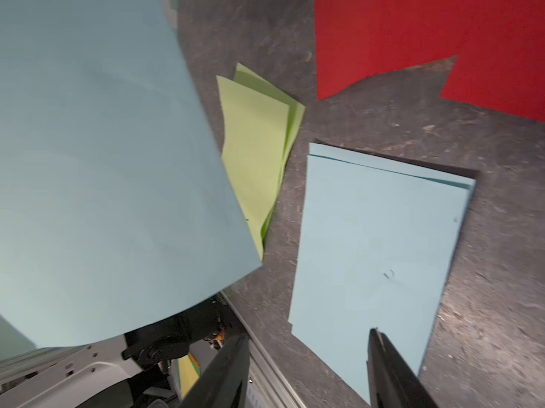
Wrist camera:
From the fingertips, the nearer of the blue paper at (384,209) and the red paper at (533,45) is the blue paper.
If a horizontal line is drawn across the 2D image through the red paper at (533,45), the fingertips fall below it.
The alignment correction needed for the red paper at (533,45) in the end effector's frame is 12.3 cm right and 10.4 cm up.
